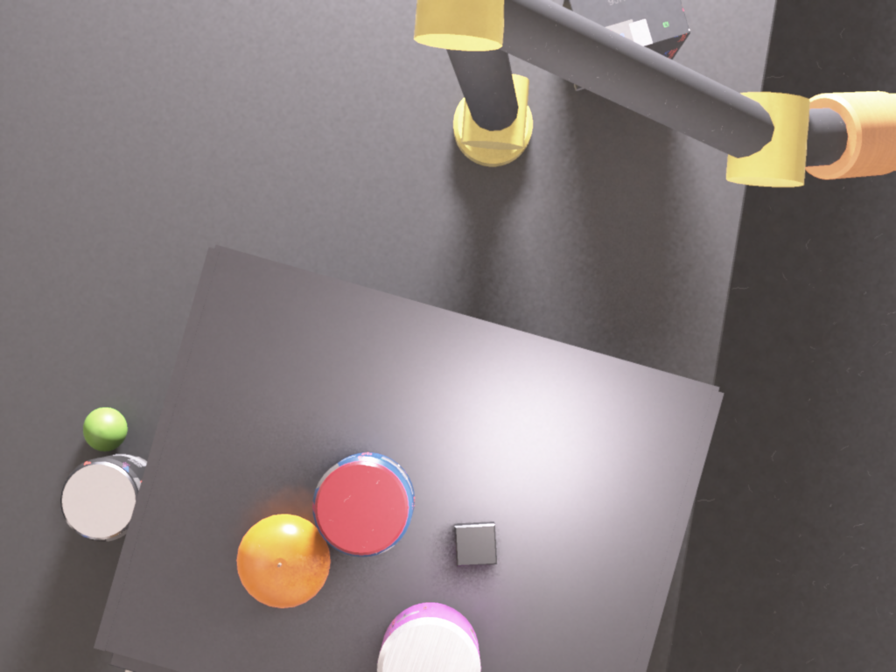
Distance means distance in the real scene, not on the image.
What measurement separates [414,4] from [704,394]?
633 mm

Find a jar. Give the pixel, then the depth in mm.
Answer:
(102,496), 1864 mm

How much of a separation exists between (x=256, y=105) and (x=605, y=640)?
28.41 inches

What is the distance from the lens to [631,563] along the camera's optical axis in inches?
61.58

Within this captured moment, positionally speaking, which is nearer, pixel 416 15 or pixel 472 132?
pixel 416 15

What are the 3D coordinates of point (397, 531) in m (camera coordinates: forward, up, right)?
(1.443, -0.139, -0.036)

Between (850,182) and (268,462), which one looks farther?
(850,182)

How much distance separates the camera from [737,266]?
2.655m

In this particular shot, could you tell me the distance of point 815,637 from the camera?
2.642 m

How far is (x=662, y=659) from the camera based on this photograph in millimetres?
2006

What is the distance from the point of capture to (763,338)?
2.652 meters

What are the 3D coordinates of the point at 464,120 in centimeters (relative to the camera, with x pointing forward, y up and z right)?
(189.1, 20.0, 1.5)

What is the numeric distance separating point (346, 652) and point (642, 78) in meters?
0.494

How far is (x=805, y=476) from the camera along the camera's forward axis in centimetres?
264.7

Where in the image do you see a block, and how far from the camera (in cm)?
[475,543], 153.4 cm

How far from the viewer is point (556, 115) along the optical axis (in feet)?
6.628

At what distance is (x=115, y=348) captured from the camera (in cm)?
201.4

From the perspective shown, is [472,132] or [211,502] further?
[472,132]

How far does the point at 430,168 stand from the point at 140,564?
0.610 m
